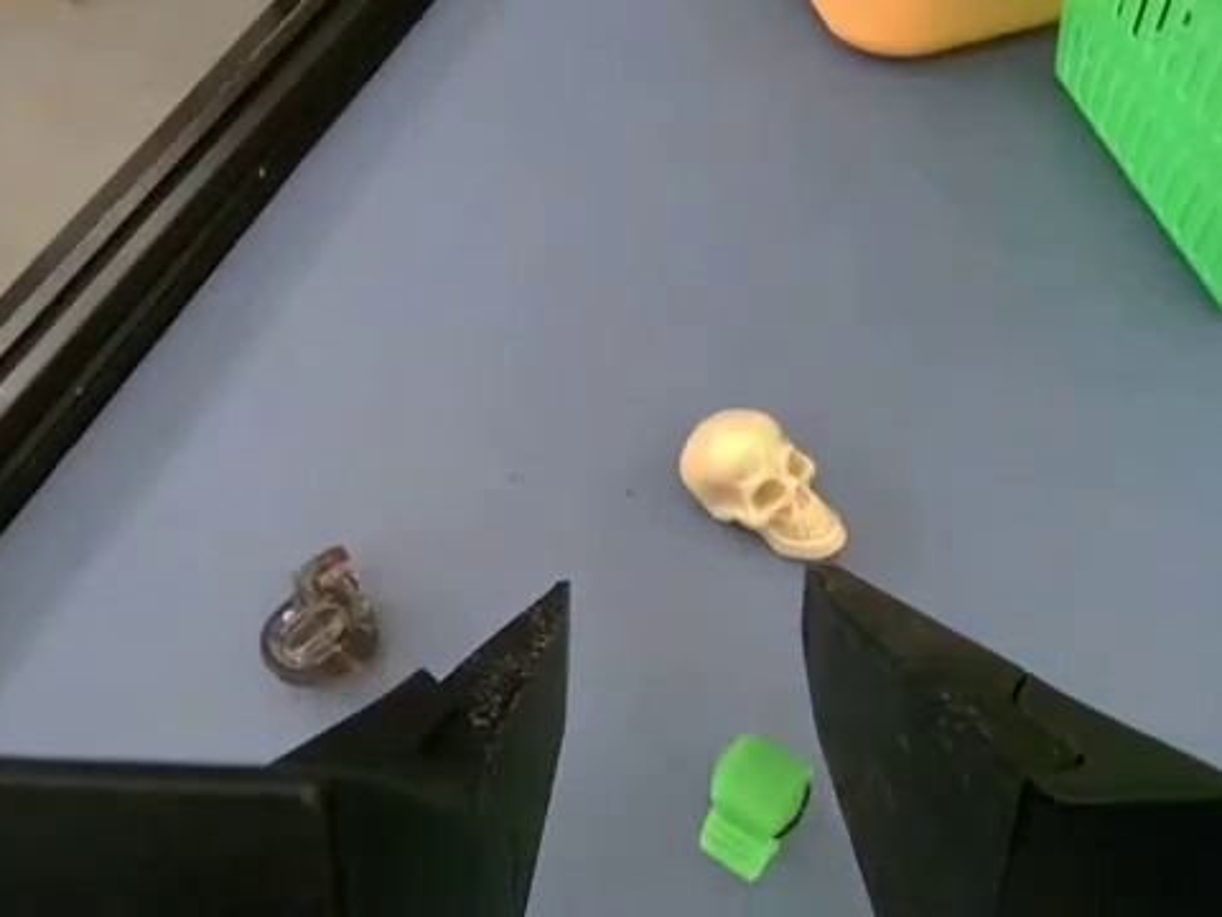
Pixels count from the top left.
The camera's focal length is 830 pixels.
real length of the cream skull	3 centimetres
camera range to the cream skull	15 centimetres
the cream skull breadth	2 centimetres
